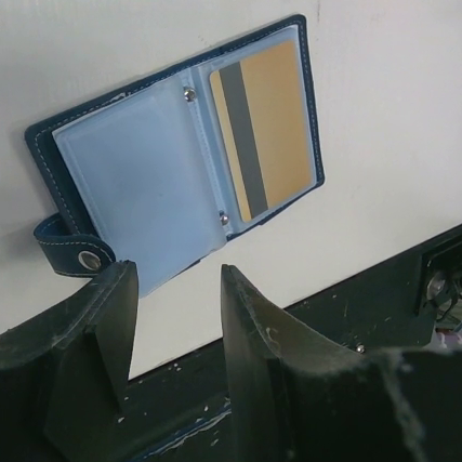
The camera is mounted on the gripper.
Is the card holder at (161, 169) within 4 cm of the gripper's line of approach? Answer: Yes.
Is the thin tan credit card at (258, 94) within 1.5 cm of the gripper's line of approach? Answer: No.
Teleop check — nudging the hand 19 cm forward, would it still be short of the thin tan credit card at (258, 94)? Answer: No.
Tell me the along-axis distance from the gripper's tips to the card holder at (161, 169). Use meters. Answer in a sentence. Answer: The card holder at (161, 169) lies ahead of the gripper tips, along the gripper axis, by 0.064 m.
